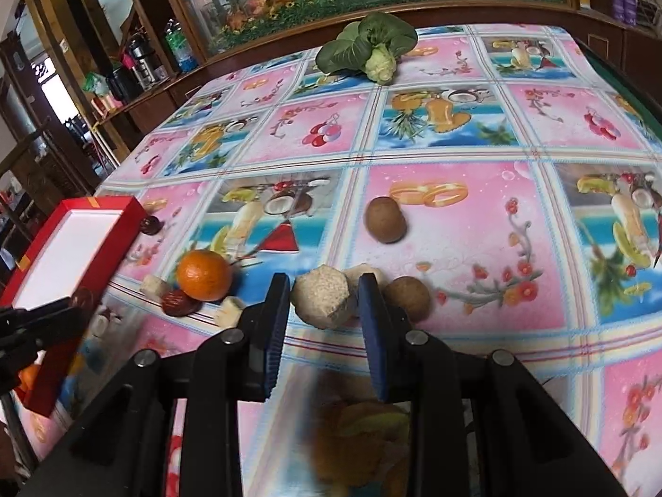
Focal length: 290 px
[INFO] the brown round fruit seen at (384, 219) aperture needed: 2.1 cm.
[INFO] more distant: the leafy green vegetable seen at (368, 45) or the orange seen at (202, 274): The leafy green vegetable.
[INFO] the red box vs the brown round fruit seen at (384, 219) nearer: The brown round fruit.
